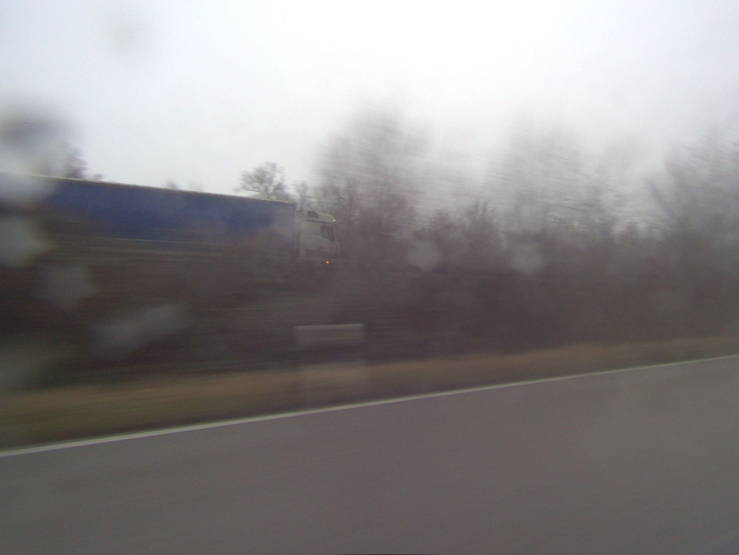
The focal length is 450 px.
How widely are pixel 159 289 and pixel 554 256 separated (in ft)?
38.5

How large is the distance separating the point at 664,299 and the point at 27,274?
1918 cm

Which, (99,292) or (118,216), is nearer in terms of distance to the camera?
(99,292)

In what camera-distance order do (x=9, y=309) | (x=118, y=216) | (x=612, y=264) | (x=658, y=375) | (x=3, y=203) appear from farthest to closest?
(x=118, y=216), (x=612, y=264), (x=3, y=203), (x=9, y=309), (x=658, y=375)

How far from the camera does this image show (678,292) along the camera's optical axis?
1824 cm

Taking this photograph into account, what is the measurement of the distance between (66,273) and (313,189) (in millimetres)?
9305

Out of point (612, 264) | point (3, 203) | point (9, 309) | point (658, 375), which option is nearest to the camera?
point (658, 375)

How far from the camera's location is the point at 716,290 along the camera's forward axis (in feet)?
63.9

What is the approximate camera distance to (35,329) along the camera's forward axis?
8909 mm

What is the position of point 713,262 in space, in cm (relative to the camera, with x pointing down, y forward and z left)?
(-61, 1883, -1472)

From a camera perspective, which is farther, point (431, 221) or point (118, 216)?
point (118, 216)

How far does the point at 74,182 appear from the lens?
20787mm

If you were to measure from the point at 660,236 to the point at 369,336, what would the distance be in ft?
50.8

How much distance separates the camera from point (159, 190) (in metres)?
22.4

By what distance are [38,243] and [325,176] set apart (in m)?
9.75

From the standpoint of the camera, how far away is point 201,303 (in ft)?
32.4

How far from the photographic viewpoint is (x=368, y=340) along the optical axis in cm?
1087

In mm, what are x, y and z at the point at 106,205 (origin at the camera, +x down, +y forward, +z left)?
(-3159, 21329, 12006)

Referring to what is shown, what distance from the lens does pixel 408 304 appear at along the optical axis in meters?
11.7

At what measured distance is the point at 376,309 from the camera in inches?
443

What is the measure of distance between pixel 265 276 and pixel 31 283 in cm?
469

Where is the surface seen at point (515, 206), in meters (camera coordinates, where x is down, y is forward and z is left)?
(-2.10, 13.80, -4.49)

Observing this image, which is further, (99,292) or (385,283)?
(385,283)
